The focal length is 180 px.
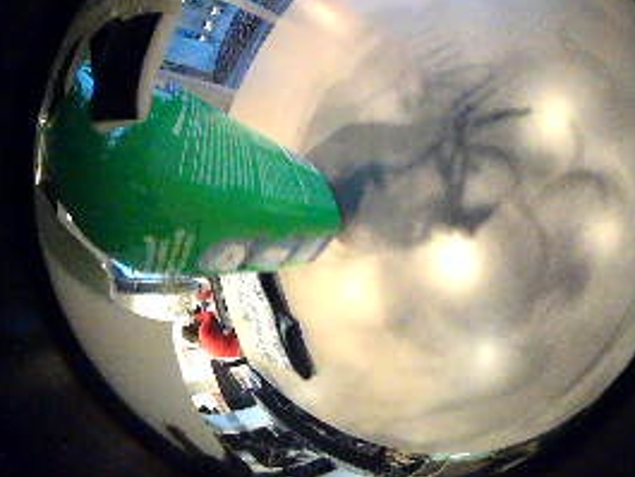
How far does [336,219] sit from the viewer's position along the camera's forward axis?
6.30 inches

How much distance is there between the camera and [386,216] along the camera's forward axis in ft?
0.41

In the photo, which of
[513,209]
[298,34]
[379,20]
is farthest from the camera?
[298,34]

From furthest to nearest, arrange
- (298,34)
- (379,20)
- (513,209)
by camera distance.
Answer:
1. (298,34)
2. (379,20)
3. (513,209)

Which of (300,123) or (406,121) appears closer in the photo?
(406,121)

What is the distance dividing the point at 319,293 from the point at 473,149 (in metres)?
0.19

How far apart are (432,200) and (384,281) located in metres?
0.07

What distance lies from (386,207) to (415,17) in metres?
0.17

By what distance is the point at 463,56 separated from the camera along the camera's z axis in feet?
0.16

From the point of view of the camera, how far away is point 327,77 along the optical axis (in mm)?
151

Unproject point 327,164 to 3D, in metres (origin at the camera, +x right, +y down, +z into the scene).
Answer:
(0.008, -0.071, 0.166)

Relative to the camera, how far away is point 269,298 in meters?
0.29

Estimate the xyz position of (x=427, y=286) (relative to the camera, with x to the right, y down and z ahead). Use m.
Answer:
(0.069, 0.036, 0.108)

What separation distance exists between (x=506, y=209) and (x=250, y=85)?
1.955 feet

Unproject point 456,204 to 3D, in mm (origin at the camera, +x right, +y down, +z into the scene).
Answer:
(79, -14, 84)

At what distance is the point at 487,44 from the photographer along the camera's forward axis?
0.03 meters

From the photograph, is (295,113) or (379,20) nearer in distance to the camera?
(379,20)

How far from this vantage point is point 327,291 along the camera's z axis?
19.1 centimetres

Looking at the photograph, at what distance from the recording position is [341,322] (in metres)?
0.18

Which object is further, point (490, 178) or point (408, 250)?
point (408, 250)

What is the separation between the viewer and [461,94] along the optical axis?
62mm

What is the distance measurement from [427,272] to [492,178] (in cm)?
7.0
